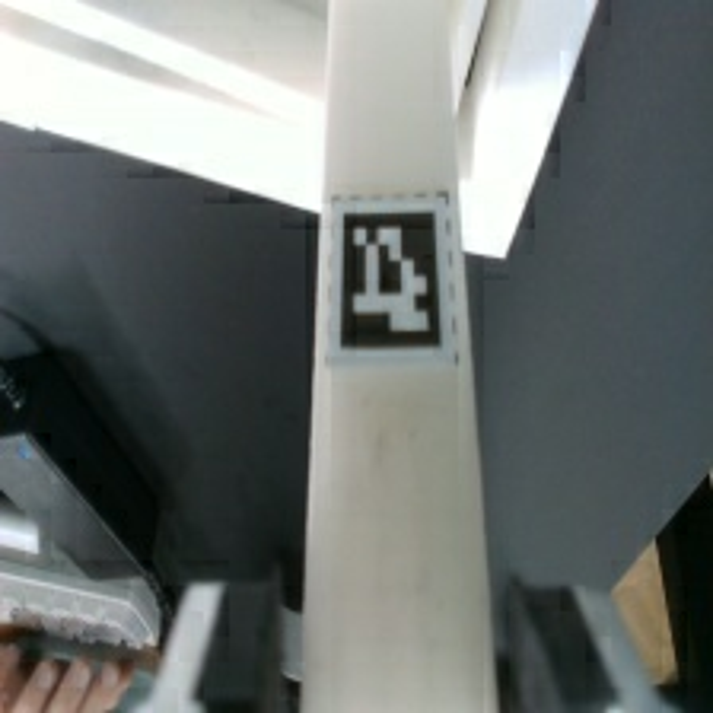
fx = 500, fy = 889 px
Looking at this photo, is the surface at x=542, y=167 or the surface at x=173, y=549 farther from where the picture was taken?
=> the surface at x=173, y=549
